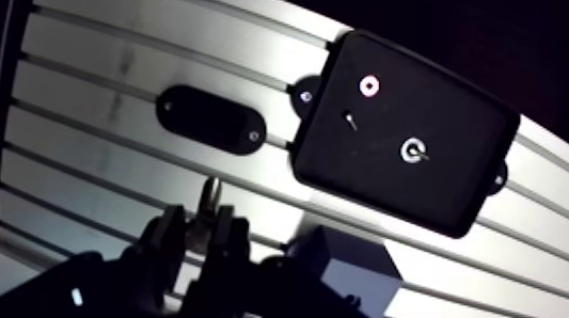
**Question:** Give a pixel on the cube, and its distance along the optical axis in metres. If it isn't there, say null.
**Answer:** [360, 269], 0.339 meters

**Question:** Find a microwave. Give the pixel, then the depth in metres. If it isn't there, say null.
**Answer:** null

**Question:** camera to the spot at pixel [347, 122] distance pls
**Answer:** Roughly 0.371 meters.

